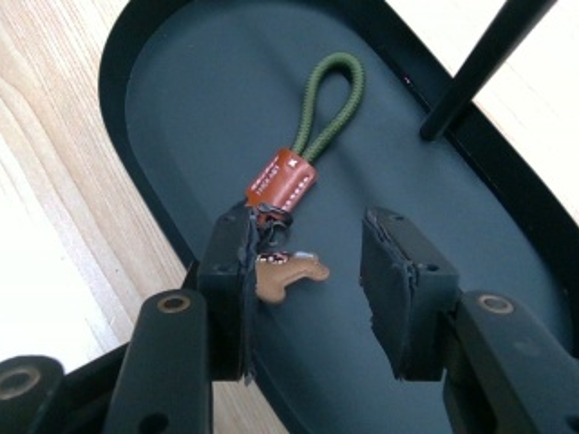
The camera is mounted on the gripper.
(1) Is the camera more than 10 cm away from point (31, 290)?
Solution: yes
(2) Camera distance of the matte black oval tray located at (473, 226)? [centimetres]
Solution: 20.3
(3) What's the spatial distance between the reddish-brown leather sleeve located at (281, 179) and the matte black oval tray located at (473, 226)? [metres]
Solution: 0.100
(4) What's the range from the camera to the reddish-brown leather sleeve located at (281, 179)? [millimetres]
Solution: 200
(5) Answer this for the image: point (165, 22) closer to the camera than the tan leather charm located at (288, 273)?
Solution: no
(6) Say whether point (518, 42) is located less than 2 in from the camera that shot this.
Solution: no
